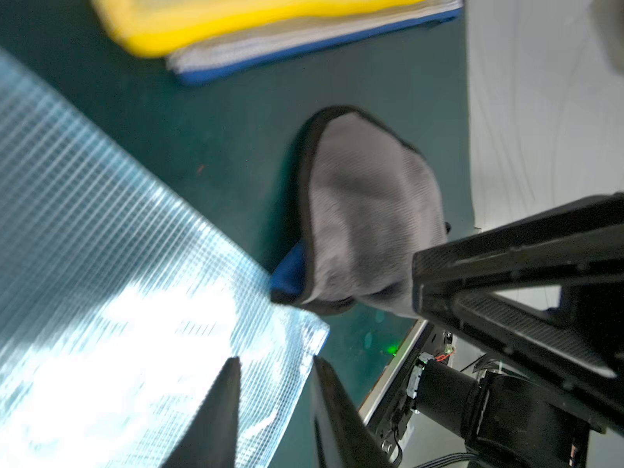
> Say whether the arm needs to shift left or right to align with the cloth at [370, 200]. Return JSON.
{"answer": "right"}
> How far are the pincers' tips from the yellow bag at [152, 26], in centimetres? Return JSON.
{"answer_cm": 13}
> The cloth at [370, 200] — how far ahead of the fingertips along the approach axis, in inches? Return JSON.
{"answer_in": 4}
